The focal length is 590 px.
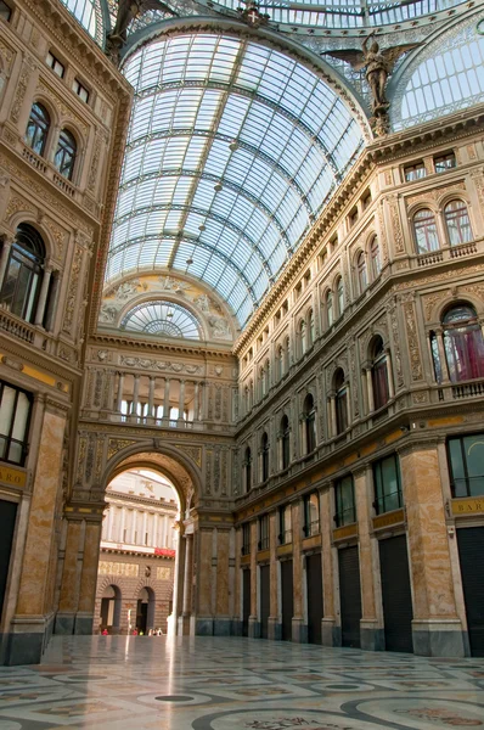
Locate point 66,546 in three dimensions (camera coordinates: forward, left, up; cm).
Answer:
(3556, 1066, -1103)

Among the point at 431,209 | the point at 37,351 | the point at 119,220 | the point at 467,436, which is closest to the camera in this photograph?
the point at 37,351

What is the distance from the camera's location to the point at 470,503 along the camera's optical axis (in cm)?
1866

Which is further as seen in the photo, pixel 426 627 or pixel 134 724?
pixel 426 627

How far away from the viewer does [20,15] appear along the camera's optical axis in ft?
59.6

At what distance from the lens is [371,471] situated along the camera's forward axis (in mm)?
22734

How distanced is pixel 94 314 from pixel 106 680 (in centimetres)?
2815

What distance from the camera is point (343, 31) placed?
2950 cm

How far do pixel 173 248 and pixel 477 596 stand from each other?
118 ft

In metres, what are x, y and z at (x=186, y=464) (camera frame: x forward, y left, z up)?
(40.38, 3.81, -6.83)

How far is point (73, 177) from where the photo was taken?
19516mm

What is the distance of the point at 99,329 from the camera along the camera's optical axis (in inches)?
1686

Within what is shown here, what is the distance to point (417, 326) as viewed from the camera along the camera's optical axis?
854 inches

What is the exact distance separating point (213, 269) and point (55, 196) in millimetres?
29917

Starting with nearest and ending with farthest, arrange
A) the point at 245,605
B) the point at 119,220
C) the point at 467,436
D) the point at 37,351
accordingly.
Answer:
the point at 37,351, the point at 467,436, the point at 245,605, the point at 119,220

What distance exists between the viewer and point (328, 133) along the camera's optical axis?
32.1 metres

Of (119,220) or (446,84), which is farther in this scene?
(119,220)

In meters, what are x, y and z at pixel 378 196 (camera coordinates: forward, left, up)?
(24.69, -5.76, 7.10)

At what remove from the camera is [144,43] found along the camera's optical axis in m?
26.4

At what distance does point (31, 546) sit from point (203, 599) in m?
25.0

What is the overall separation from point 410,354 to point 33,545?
13986 mm

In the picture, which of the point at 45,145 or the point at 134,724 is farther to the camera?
the point at 45,145

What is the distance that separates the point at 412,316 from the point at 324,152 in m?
14.9
